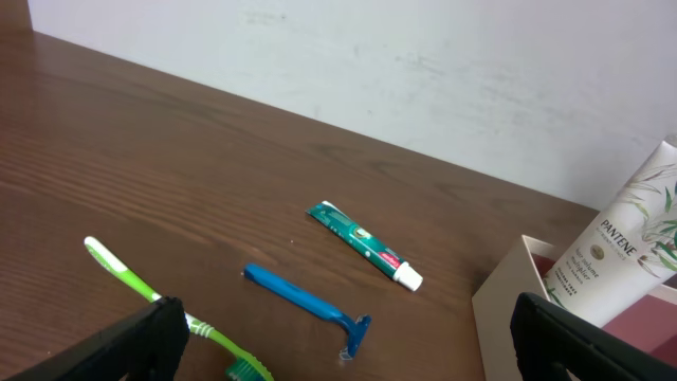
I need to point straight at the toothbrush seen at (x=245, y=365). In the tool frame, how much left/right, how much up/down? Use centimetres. 6.3 cm left and 13.3 cm down
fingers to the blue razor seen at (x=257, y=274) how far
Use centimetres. 21.3 cm
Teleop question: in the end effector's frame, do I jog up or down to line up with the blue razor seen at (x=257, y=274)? down
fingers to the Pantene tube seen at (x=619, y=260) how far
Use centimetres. 23.9 cm
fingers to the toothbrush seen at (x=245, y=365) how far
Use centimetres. 16.8 cm
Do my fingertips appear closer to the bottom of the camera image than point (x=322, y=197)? yes
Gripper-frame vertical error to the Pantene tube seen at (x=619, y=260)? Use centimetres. 7.4 cm down
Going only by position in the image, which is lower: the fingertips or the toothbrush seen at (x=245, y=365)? the toothbrush seen at (x=245, y=365)
